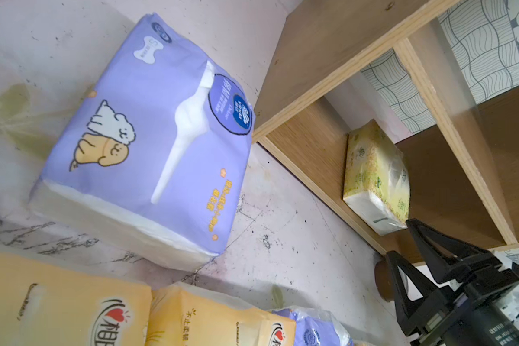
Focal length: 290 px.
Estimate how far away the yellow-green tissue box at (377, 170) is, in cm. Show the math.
Real size ≈ 13.2 cm
Endpoints: (374, 230), (380, 128)
Size in the image = √((380 - 374)² + (230 - 128)²) = 102 px
Depth = focal length × real size / size in the image = 290 × 13.2 / 102 = 37.5 cm
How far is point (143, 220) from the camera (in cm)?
15.3
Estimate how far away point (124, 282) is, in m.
0.151
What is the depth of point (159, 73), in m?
0.180
